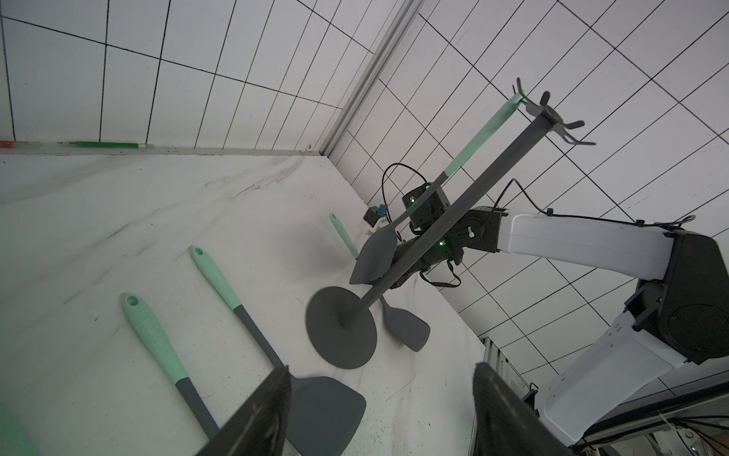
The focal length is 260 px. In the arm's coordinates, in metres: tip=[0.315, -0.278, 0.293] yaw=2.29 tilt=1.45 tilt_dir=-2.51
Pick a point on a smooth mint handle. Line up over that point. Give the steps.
Smooth mint handle: at (140, 315)
Going straight down, the gripper lands: below the image
Offset right in the image ~ -0.128 m
Offset up in the image ~ 0.128 m
Image right, in the arm's axes = (cos(yaw), sin(yaw)) = (cos(2.29), sin(2.29)) = (-0.659, 0.752)
Image up, in the arm's axes = (-sin(yaw), cos(yaw)) = (-0.752, -0.659)
Move = offset right * image right + offset up * image up = -0.128 * (-0.659, 0.752) + 0.128 * (-0.752, -0.659) = (-0.012, -0.181) m
Target = tip + move = (0.315, -0.278) + (-0.012, -0.181) = (0.303, -0.459) m
Distance to move = sqrt((-0.012)**2 + (-0.181)**2) = 0.181 m
Lined up before the move (within 0.02 m)? 0.181 >= 0.02, so no
